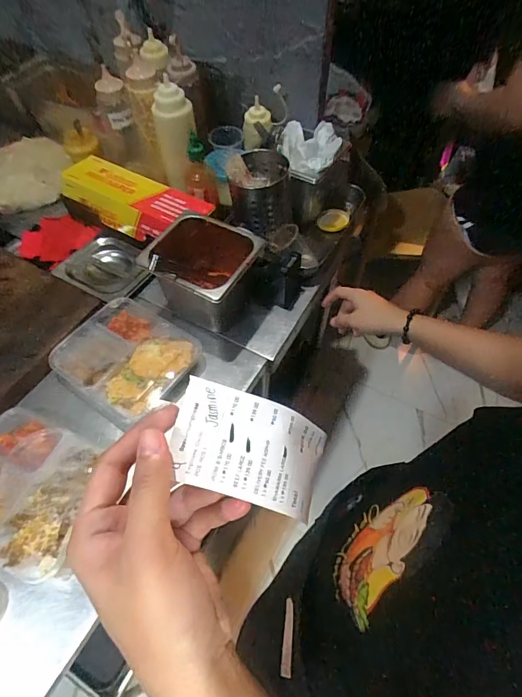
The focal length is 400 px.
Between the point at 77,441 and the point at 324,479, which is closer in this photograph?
the point at 77,441

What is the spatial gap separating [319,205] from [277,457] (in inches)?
31.56

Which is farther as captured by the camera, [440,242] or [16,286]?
[440,242]

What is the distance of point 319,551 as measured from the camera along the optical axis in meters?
0.47

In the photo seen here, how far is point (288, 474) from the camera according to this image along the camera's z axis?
21.9 cm

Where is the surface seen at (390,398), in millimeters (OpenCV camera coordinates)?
(492, 192, 1521)

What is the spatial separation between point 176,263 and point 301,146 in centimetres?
36.4

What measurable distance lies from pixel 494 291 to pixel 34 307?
144.0cm

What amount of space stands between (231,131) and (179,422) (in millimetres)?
785

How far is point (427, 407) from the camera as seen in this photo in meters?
1.48

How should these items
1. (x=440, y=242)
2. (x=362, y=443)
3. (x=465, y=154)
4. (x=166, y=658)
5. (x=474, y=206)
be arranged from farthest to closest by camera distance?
(x=362, y=443)
(x=440, y=242)
(x=465, y=154)
(x=474, y=206)
(x=166, y=658)

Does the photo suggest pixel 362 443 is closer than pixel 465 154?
No

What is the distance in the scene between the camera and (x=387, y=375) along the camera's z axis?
1.52m

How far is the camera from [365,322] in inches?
22.72

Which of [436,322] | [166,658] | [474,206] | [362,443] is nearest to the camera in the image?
[166,658]

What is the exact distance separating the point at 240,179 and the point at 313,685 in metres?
0.72

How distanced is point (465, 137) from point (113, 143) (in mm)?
891

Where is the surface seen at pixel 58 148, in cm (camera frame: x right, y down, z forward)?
(-48.0, -47.2, 94.4)

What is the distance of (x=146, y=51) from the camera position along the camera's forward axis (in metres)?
0.76

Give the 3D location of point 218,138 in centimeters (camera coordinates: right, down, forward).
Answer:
(-9.0, -44.1, 84.1)

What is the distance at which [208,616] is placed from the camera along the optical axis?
7.01 inches

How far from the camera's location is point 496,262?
4.240ft

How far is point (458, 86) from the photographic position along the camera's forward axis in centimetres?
85.4
